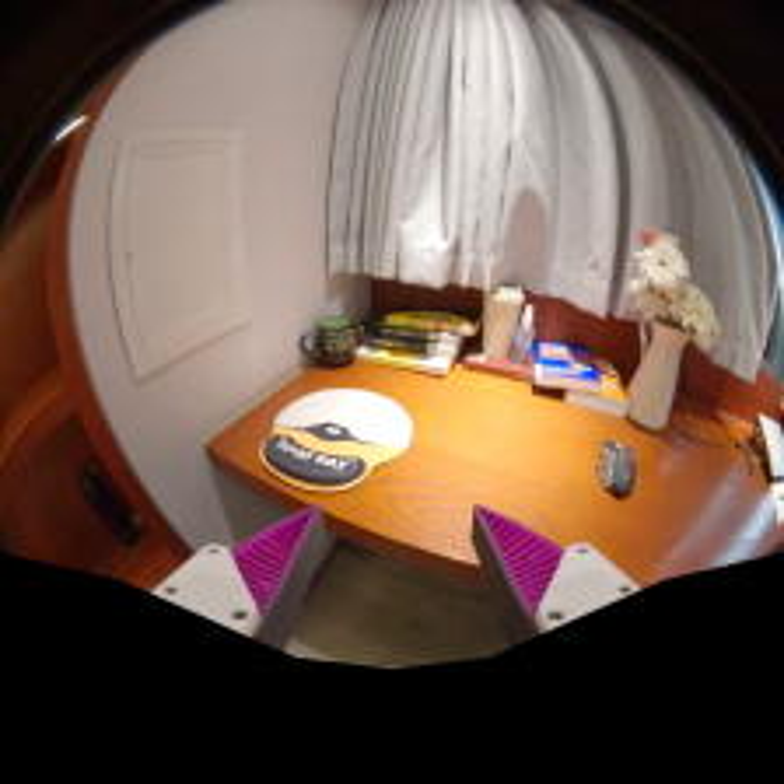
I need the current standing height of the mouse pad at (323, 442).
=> 2.0 centimeters
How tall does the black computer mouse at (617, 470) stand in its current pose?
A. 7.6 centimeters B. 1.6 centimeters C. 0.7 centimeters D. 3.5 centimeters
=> D
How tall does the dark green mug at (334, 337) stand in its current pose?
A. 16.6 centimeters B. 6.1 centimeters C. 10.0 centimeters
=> C
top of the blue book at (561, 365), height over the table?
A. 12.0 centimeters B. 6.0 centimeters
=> B
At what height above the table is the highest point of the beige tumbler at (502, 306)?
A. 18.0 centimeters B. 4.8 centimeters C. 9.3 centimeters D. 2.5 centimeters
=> A
